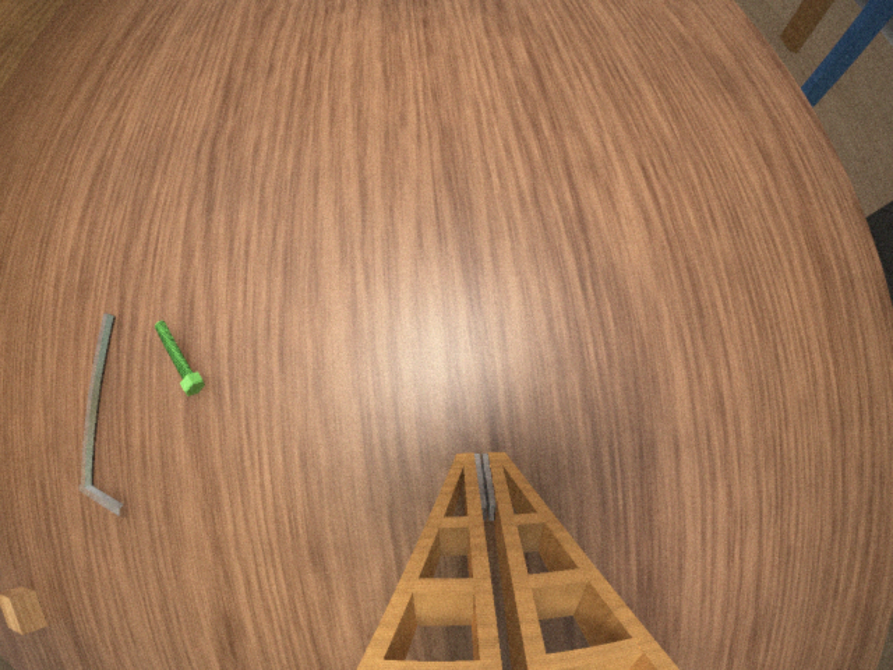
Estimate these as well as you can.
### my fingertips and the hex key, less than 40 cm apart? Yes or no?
Yes.

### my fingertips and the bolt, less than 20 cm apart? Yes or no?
Yes.

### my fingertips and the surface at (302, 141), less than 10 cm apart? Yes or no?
No.

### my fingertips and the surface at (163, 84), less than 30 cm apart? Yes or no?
Yes.

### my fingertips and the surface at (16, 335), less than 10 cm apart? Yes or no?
No.

